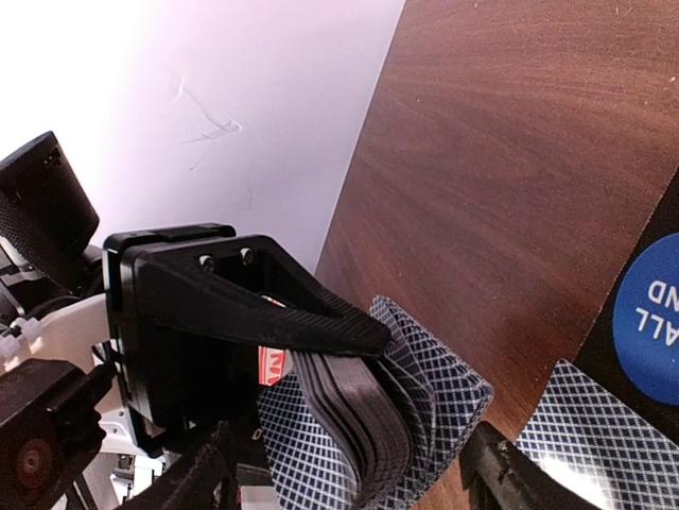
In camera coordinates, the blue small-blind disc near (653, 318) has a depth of 7.6 centimeters.
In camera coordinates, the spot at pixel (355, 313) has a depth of 11.4 centimeters.
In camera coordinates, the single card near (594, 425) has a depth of 8.7 centimeters.
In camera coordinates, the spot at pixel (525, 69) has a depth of 14.9 centimeters.
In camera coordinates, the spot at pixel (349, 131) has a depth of 42.4 centimeters.
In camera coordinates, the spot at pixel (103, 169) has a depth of 38.4 centimeters.
